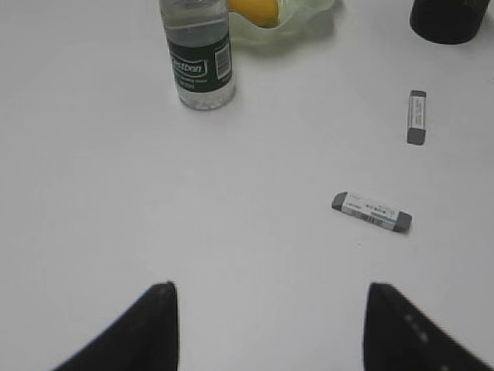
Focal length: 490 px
Operator: the depth at the bottle at (193,7)?
A) 93 centimeters B) 27 centimeters C) 41 centimeters D) 62 centimeters
Robot: C)
Operator: Find the left/right offset of the bottle at (193,7) relative to the tips of the gripper.
A) 6 centimeters to the right B) 6 centimeters to the left
Robot: B)
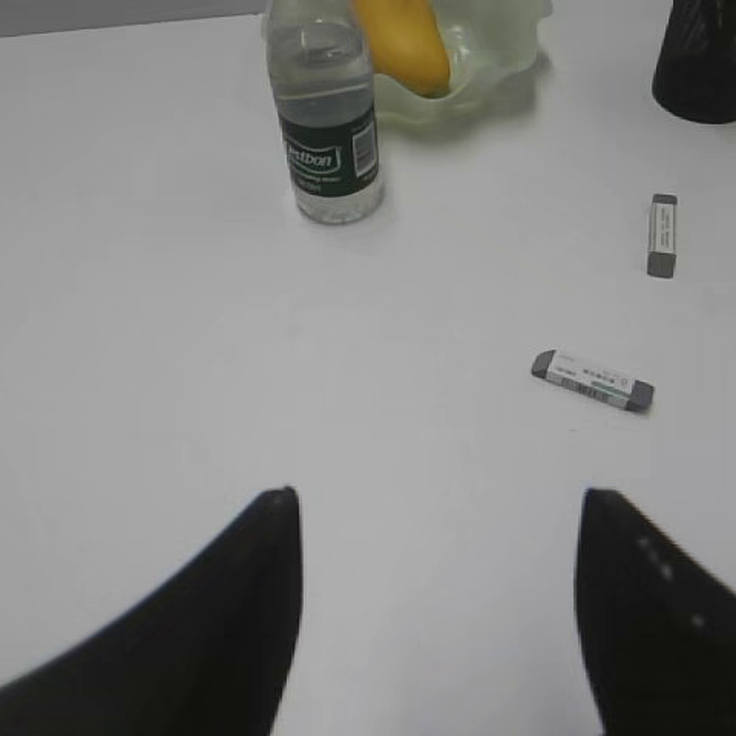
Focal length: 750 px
Operator: the depth at the bottle at (319,65)?
A) 76 centimeters B) 41 centimeters
Robot: B)
Operator: Find the left/right offset of the bottle at (319,65) relative to the tips of the gripper.
A) 6 centimeters to the right B) 6 centimeters to the left
Robot: B)
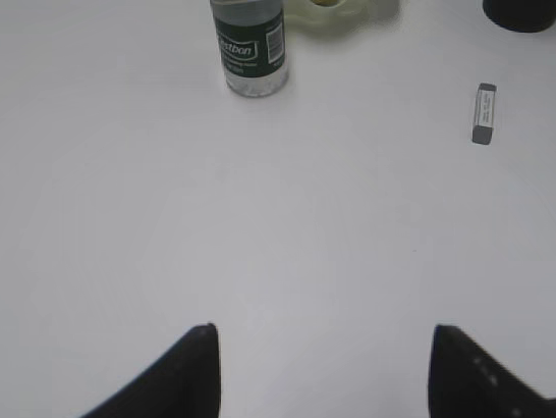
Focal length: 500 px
Operator: the depth at the bottle at (247,24)?
A) 40 centimeters B) 61 centimeters
Robot: A)
Operator: Find the left/right offset of the bottle at (247,24) relative to the tips of the gripper.
A) 6 centimeters to the right B) 6 centimeters to the left
Robot: B)
